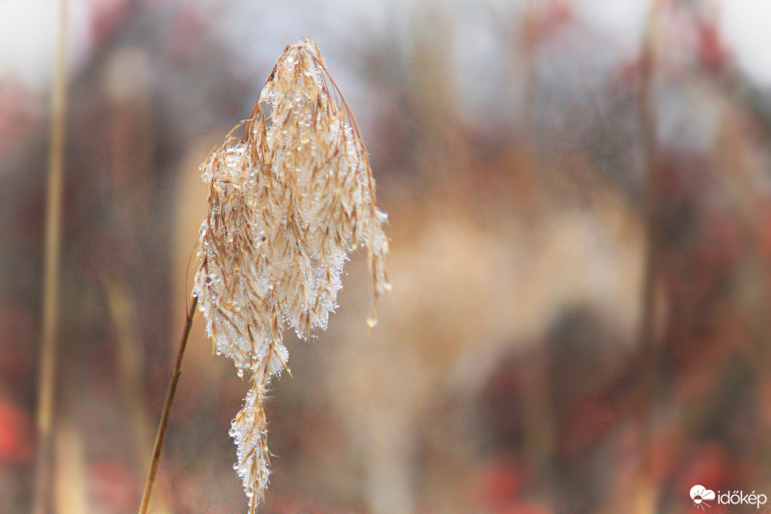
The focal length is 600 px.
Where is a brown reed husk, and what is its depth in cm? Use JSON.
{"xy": [282, 235], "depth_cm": 28.1}
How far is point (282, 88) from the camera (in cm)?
27.6
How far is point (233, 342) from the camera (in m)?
0.291
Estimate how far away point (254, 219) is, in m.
0.280
